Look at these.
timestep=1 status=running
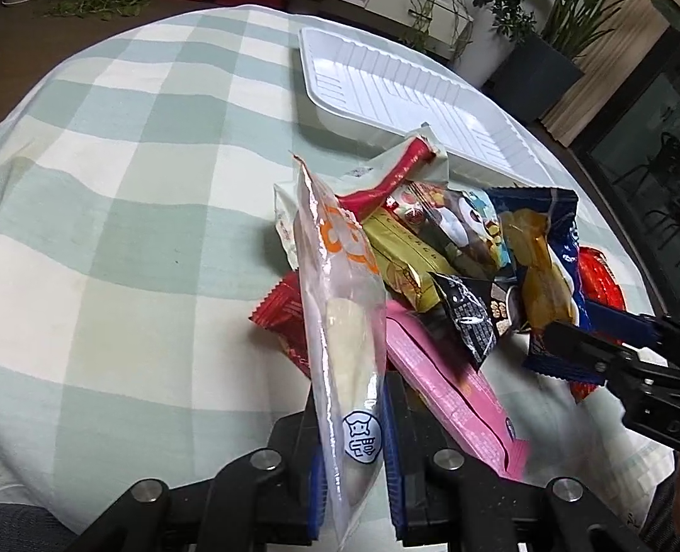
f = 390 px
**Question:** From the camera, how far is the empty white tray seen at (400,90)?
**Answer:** roughly 19.2 inches

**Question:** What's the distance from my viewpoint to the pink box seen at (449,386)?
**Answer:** roughly 8.1 inches

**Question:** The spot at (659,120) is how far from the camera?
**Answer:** roughly 89.5 inches

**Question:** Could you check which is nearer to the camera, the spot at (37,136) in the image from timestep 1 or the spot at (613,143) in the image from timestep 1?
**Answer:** the spot at (37,136) in the image from timestep 1

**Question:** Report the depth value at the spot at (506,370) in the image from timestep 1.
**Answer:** roughly 10.3 inches

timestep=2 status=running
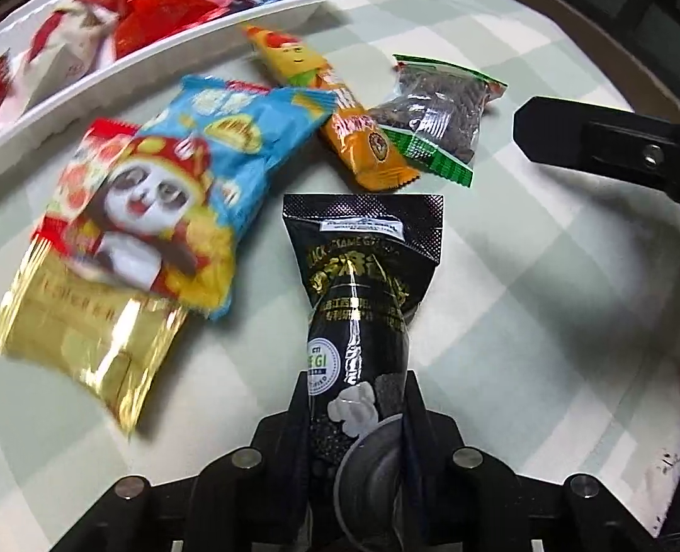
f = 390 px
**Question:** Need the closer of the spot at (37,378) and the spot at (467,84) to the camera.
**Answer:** the spot at (37,378)

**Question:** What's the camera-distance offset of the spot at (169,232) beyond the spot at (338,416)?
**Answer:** roughly 1.6 inches

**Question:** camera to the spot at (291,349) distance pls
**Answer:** roughly 6.0 inches

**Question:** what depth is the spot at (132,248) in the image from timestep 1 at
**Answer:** roughly 7.8 inches

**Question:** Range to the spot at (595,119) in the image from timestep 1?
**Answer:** roughly 98.5 inches

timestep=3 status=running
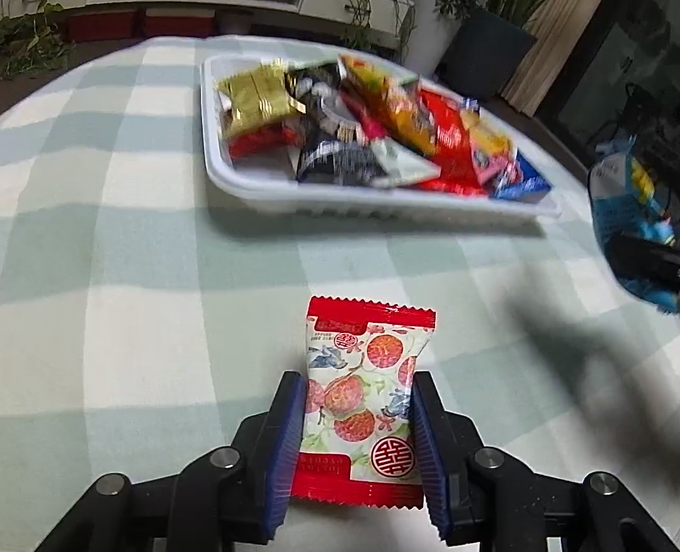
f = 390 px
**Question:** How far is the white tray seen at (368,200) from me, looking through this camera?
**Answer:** roughly 9.4 inches

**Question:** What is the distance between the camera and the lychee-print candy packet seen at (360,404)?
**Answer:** roughly 4.5 inches

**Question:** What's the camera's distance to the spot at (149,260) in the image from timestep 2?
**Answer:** roughly 5.4 inches

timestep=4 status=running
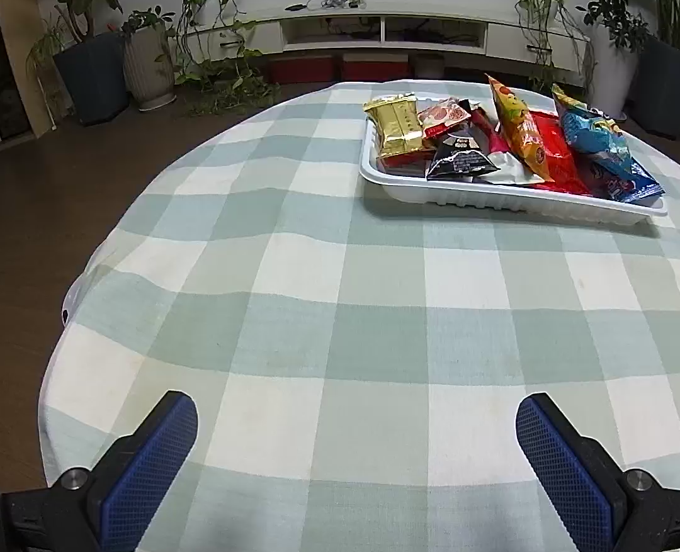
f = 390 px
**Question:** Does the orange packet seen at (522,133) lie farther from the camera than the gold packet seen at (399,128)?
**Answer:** nope

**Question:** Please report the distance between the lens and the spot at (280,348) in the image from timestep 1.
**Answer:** roughly 8.0 inches

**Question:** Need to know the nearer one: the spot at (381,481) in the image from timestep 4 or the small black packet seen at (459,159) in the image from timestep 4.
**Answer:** the spot at (381,481) in the image from timestep 4

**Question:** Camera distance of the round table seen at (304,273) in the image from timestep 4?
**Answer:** roughly 11.0 inches

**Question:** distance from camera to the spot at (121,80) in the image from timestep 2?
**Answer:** roughly 7.4 inches

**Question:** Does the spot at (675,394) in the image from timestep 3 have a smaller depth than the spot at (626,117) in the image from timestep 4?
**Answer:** yep

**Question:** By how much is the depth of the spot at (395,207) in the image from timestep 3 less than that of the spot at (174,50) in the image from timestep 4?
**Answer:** 65.2 inches

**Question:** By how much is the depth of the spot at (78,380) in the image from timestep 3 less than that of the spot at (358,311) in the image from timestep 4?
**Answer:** 4.4 inches

